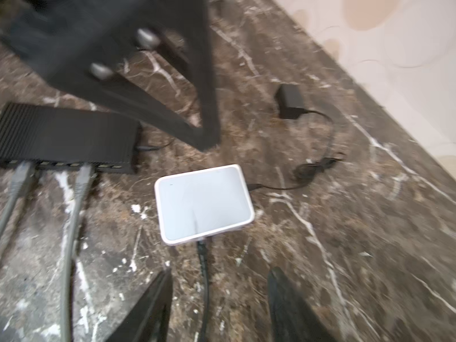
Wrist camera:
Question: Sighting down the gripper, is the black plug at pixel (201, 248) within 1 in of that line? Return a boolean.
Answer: False

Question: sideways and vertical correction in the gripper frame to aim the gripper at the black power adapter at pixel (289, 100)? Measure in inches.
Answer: 4.4 in right, then 1.6 in up

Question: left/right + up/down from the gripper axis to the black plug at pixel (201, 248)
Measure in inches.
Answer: 0.8 in left, then 3.3 in down

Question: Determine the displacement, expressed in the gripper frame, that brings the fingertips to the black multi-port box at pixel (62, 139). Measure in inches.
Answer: 6.7 in left, then 0.8 in up, then 5.5 in forward

